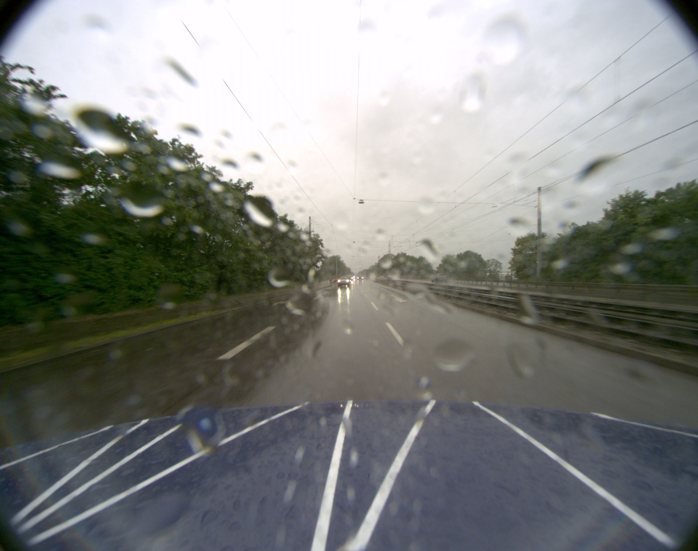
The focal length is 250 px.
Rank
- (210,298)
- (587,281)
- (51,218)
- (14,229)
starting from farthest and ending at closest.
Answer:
(587,281) > (210,298) > (51,218) > (14,229)

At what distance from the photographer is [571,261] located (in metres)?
27.2

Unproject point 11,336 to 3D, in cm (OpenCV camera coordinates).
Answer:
(-996, 171, 720)

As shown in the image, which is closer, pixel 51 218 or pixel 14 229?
pixel 14 229

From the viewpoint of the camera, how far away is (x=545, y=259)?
3294 cm

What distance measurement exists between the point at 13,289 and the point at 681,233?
37.6 meters

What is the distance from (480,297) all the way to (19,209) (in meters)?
20.5

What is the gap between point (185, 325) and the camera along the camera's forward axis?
8434 mm

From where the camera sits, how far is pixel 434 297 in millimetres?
14500

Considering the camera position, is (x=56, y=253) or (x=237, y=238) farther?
(x=237, y=238)

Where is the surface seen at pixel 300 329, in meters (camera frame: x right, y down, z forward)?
(-1.59, 1.64, 7.86)

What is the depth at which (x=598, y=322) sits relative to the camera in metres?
7.19

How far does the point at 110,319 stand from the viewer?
383 inches

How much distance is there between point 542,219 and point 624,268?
11.0 m

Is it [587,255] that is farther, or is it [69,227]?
[587,255]

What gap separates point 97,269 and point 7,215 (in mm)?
3360

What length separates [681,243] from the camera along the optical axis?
1755 centimetres

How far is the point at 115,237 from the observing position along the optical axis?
10555 millimetres

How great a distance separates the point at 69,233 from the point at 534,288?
33.4 metres

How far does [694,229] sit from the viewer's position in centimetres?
1996

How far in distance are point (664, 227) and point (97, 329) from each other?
35.9 metres

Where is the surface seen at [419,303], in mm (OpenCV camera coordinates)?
(3749, 1341, 13245)

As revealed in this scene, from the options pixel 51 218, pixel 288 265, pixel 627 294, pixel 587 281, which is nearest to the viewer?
pixel 51 218
